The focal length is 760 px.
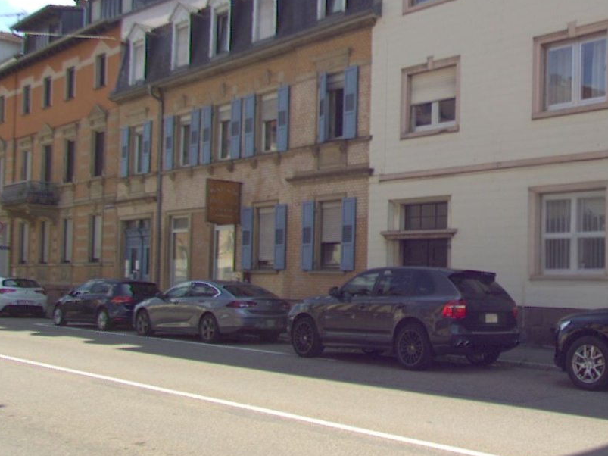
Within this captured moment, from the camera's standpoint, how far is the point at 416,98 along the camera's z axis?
1814 cm

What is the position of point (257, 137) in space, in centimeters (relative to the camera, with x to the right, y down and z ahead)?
(-128, -262, 2344)

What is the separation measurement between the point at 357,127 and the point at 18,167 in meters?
24.2

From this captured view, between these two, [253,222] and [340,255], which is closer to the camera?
[340,255]

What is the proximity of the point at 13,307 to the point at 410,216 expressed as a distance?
16076mm

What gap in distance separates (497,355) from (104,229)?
21828 millimetres

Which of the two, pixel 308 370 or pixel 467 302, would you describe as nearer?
pixel 467 302

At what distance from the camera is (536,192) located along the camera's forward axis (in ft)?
49.3

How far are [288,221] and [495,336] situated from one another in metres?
10.9

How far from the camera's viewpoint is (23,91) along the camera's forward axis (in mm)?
38745

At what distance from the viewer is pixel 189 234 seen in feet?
86.0

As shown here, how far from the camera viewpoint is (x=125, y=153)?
2987cm

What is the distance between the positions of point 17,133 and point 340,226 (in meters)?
23.9

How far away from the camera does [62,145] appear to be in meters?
35.0

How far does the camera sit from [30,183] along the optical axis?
124 ft

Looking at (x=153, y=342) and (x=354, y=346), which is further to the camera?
(x=153, y=342)

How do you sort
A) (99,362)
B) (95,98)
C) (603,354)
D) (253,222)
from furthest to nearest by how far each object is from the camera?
(95,98)
(253,222)
(99,362)
(603,354)

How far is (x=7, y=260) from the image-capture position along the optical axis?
42.0 metres

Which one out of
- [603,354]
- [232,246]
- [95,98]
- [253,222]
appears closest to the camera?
[603,354]

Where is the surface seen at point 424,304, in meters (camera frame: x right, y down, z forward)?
(1.92, 1.19, 11.91)

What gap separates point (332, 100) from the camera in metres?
21.3

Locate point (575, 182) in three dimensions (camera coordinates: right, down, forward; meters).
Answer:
(5.32, -0.88, 14.23)

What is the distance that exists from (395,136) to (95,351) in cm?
810
